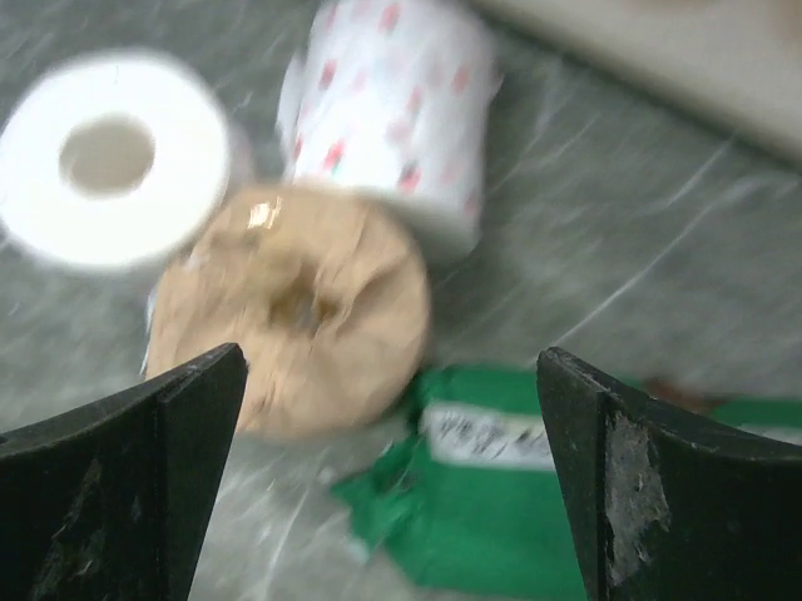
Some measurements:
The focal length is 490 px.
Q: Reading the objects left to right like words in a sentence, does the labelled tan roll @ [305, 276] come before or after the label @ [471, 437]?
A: before
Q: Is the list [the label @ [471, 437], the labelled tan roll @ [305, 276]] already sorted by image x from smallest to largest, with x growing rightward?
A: no
